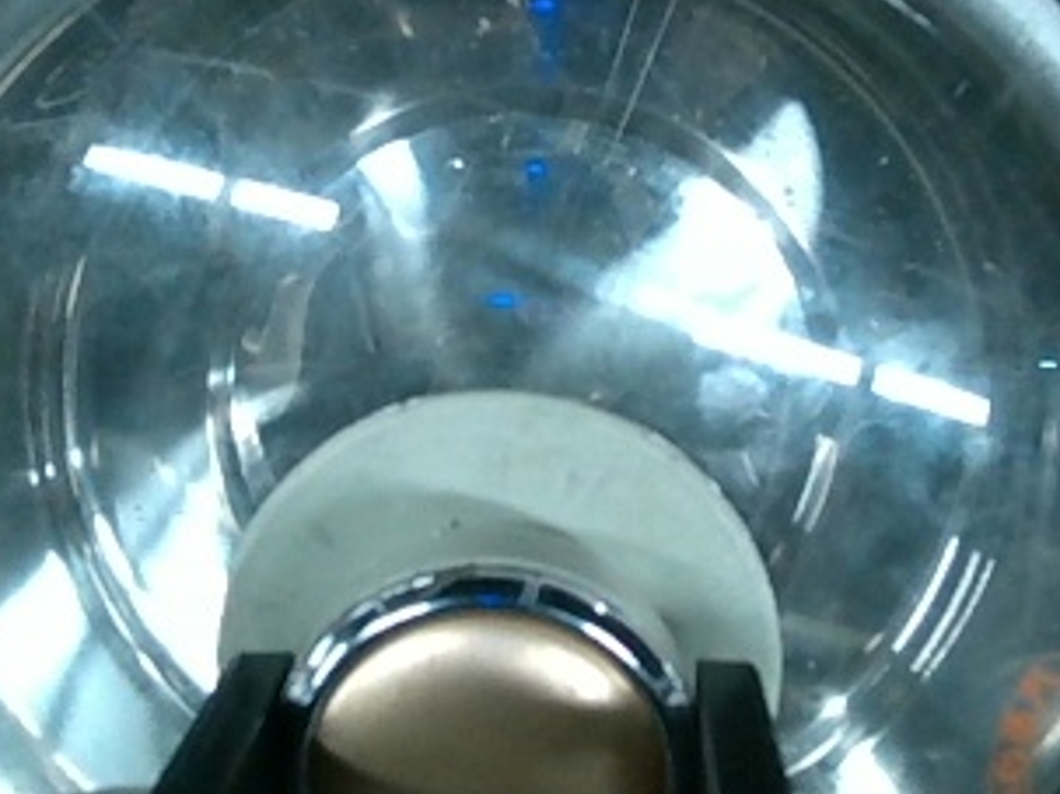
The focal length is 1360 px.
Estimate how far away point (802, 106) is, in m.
0.20
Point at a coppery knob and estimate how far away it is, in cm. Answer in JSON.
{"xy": [488, 774], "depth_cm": 14.1}
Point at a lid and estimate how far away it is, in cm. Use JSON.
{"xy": [495, 288], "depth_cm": 20.1}
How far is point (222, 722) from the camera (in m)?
0.14
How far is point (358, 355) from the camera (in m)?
0.20
